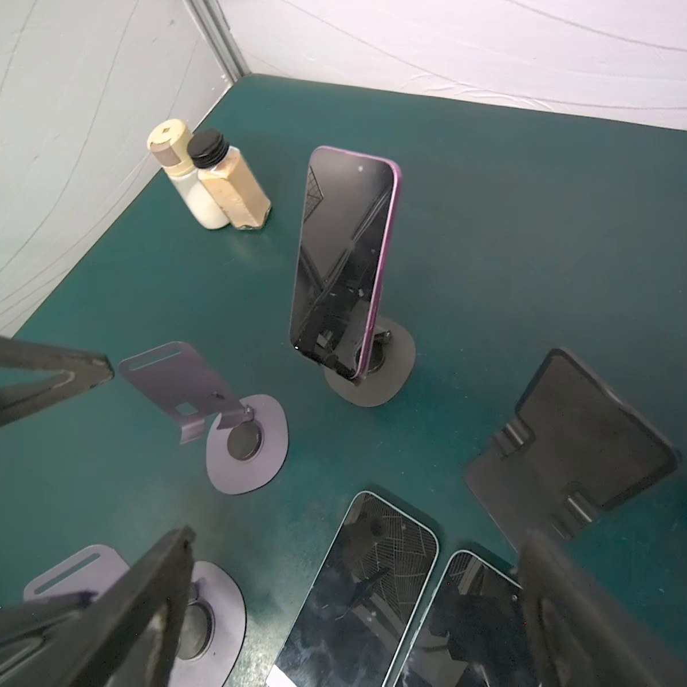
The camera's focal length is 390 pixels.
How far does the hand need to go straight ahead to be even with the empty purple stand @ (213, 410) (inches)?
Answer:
About 7.5in.
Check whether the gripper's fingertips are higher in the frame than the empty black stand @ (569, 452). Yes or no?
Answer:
No.
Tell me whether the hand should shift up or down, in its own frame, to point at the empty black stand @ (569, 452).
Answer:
Down.
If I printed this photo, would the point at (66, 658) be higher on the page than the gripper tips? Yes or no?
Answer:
No.
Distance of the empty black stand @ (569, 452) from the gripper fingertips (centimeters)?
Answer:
About 17.1cm.
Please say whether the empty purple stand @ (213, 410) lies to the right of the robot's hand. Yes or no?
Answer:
No.
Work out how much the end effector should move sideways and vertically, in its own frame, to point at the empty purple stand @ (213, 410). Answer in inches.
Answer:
4.4in to the left / 4.2in down.
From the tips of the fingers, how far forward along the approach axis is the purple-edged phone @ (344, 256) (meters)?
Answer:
About 0.202m.
